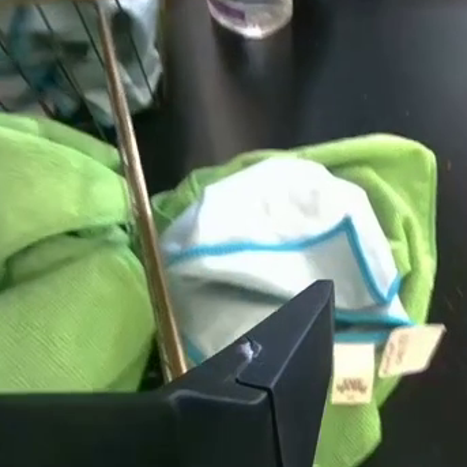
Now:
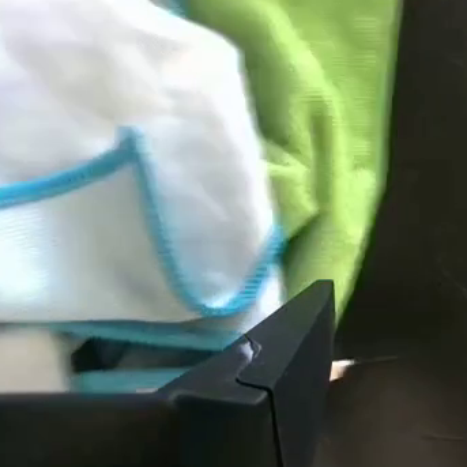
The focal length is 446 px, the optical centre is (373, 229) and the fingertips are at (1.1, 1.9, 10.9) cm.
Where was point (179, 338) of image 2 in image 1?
[366, 317]
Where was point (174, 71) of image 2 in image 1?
[346, 199]
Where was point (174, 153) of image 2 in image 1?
[361, 228]
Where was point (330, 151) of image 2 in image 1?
[413, 242]
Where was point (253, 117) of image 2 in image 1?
[379, 225]
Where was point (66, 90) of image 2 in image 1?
[301, 206]
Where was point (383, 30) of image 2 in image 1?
[429, 189]
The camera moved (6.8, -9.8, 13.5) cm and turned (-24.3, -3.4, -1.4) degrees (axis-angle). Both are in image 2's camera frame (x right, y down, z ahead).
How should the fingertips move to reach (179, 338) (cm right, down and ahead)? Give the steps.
Match in image 1: (366, 317)
Lens distortion: small
Without the rotation = (366, 317) rotated by (24.3, 3.4, 1.4) degrees = (393, 125)
Shift in x = 393 − 179 = 214 px
Pixels from centre = 393 − 373 = 20 px
Depth = (focal length × move right − pixels from centre × move ahead) ÷ shift = (446 × 6.8 − 20 × 13.5) ÷ 214 = (3032.8 − 270) ÷ 214 = 2762.8 ÷ 214 = 12.9 cm
Right of the camera = (x − centre x) × depth ÷ focal length = (179 − 373) × 12.9 ÷ 446 = -5.6 cm
Down from the camera = (y − centre y) × depth ÷ focal length = (338 − 229) × 12.9 ÷ 446 = 3.2 cm
Offset = (right, down, depth) − fingertips = (-5.6, 3.2, 12.9) − (1.1, 1.9, 10.9) = (-6.7, 1.3, 2.0) cm
Between the fingers? no
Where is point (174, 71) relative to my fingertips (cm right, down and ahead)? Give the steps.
Match in image 1: (346, 199)
Lens distortion: small
Without the rotation = (346, 199) rotated by (24.3, 3.4, 1.4) degrees = (375, -10)
Shift in x = 375 − 174 = 201 px
Pixels from centre = 375 − 373 = 2 px
Depth = (focal length × move right − pixels from centre × move ahead) ÷ shift = (446 × 6.8 − 2 × 13.5) ÷ 201 = (3032.8 − 27) ÷ 201 = 3005.8 ÷ 201 = 15.0 cm
Right of the camera = (x − centre x) × depth ÷ focal length = (174 − 373) × 15.0 ÷ 446 = -6.7 cm
Down from the camera = (y − centre y) × depth ÷ focal length = (71 − 229) × 15.0 ÷ 446 = -5.3 cm
Offset = (right, down, depth) − fingertips = (-6.7, -5.3, 15.0) − (1.1, 1.9, 10.9) = (-7.8, -7.2, 4.1) cm
Between the fingers? no
